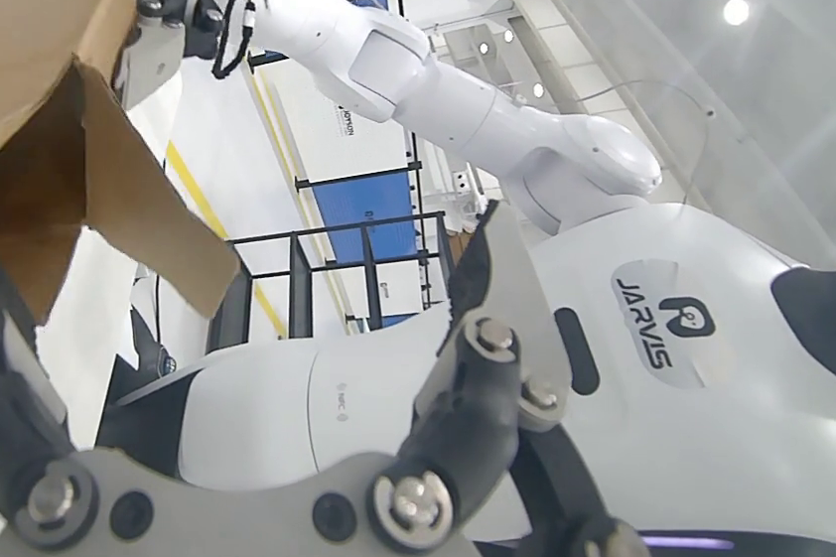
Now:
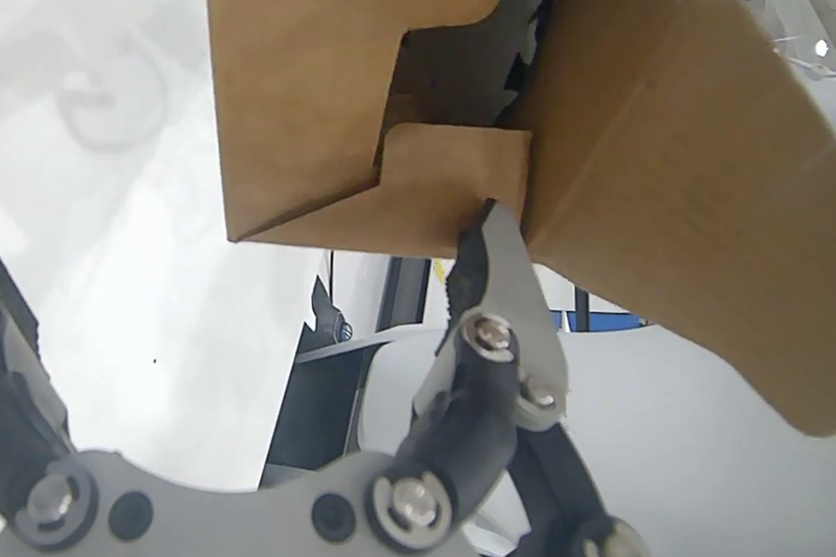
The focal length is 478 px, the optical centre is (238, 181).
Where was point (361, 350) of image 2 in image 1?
[183, 380]
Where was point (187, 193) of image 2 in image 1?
out of view
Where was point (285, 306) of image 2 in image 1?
[94, 346]
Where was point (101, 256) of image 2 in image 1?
out of view
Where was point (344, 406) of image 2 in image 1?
[168, 438]
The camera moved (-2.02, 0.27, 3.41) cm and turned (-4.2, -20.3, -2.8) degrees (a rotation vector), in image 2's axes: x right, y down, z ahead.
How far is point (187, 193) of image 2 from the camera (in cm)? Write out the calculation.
Match in image 1: out of view, so can't triangulate
Depth by eye ≈ 33.5 cm
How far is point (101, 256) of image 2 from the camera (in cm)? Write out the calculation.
Match in image 1: out of view, so can't triangulate
Depth by eye ≈ 27.2 cm
